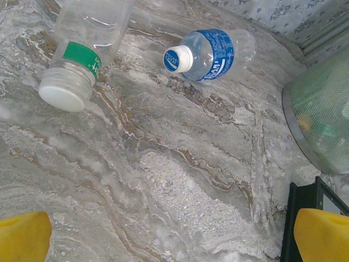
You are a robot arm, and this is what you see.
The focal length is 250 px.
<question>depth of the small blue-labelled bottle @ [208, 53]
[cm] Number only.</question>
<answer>29.1</answer>
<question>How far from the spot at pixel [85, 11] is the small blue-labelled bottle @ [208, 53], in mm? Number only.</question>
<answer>143</answer>
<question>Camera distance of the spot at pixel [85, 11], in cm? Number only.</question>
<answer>21.1</answer>
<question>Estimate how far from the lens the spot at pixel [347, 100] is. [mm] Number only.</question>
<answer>379</answer>
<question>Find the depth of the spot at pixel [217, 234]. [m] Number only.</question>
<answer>0.266</answer>
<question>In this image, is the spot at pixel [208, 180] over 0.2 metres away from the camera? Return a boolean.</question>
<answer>True</answer>
